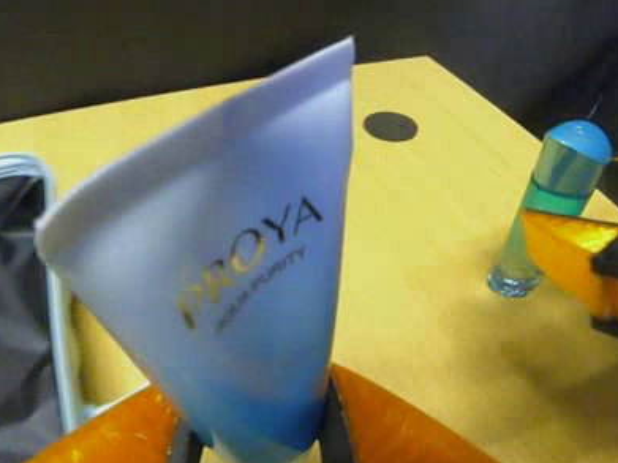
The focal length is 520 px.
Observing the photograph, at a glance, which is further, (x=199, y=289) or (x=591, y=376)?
(x=591, y=376)

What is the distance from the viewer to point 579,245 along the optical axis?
19.5 cm

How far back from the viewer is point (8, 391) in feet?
0.784

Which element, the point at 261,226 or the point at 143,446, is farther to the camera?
the point at 143,446

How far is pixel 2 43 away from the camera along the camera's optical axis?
1.225ft

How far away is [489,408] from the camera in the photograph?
26.0 centimetres

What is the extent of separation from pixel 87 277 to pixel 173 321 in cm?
1.6

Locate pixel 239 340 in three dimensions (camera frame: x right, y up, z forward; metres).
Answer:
(-0.011, -0.021, 0.083)

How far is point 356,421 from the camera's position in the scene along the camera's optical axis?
0.116 metres

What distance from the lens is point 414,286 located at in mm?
325

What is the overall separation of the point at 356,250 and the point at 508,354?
0.131 meters

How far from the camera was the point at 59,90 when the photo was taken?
0.438m

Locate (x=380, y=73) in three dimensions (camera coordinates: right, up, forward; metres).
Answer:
(0.084, 0.202, 0.541)

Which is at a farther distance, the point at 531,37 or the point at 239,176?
the point at 531,37

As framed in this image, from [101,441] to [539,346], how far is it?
273 millimetres

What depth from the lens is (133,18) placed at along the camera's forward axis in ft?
1.348

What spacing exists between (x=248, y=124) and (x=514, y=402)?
0.270 meters
